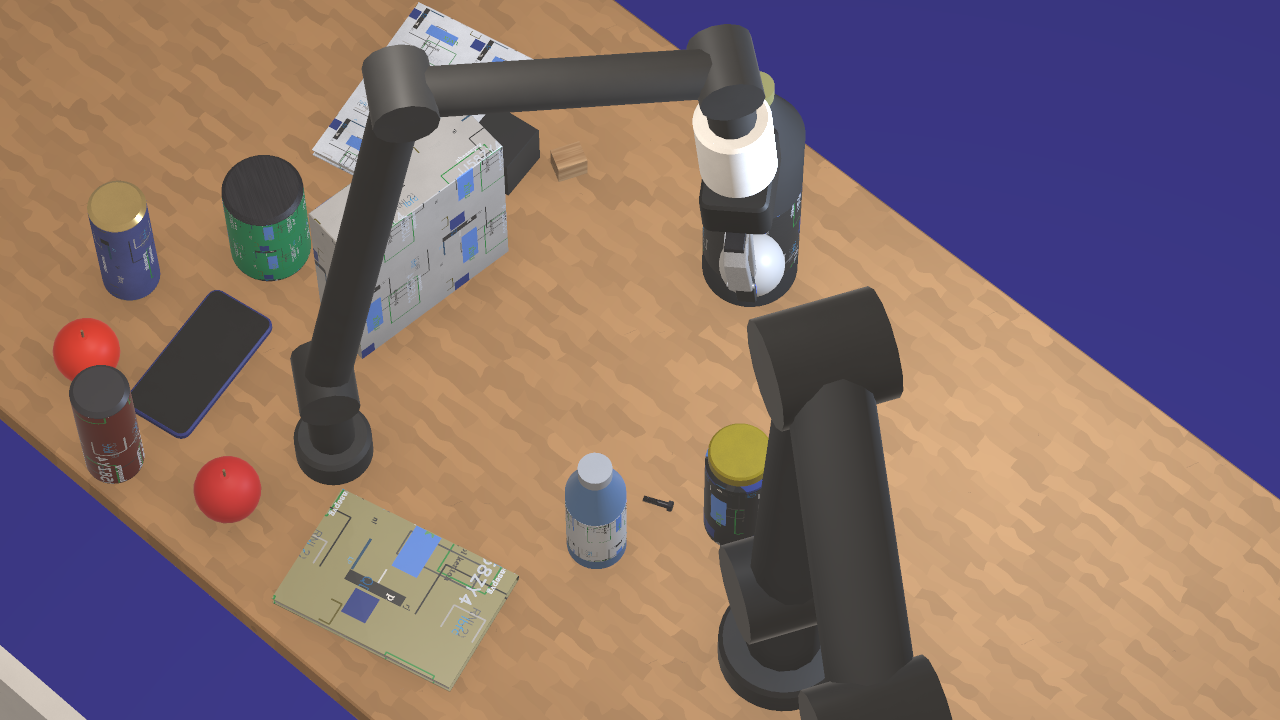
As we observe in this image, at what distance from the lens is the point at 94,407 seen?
12.522 feet

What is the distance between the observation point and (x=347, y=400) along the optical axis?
3.804 meters

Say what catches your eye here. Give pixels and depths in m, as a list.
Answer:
- can (124, 240): 3.920 m

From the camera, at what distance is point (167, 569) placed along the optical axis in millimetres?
4759

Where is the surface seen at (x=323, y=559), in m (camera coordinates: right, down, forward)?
(-0.280, 0.176, 3.885)

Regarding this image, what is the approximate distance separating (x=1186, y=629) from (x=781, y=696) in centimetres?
36.8

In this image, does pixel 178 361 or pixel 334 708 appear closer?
pixel 178 361

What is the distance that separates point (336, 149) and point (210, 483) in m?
0.384

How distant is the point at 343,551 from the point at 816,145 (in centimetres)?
128.5

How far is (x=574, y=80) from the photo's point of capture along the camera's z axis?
3.459 m

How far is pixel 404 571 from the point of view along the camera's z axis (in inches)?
152.72

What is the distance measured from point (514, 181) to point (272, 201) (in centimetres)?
24.8

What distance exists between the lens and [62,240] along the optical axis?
4051 mm

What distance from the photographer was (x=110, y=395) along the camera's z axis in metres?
3.822

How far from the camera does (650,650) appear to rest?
3.853m

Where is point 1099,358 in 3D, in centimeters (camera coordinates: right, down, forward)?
(51.1, -0.2, 488.1)

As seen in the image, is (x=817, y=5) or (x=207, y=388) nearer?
(x=207, y=388)

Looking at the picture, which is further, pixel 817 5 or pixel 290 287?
pixel 817 5
